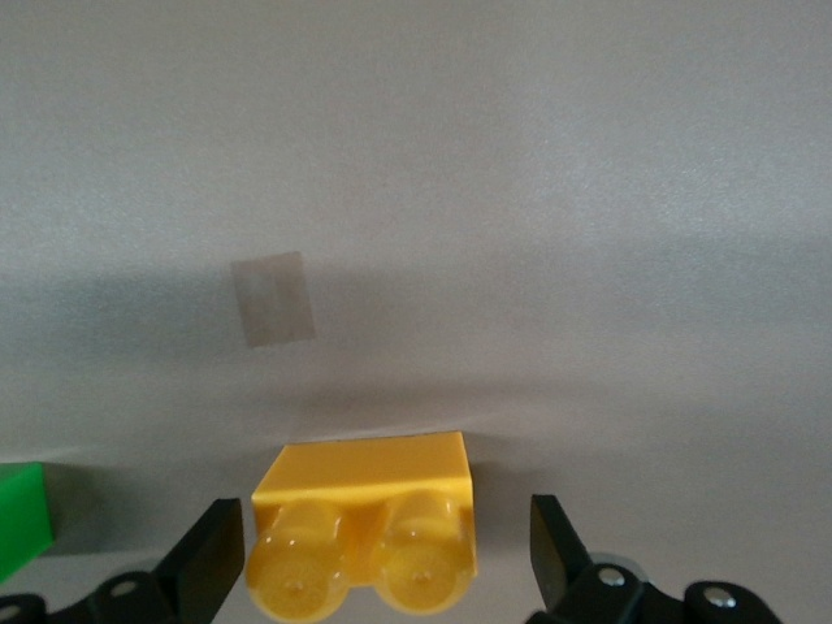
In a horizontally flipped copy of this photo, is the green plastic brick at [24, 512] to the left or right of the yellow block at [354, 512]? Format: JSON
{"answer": "right"}
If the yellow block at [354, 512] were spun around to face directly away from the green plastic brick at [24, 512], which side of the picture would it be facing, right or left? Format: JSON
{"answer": "right"}
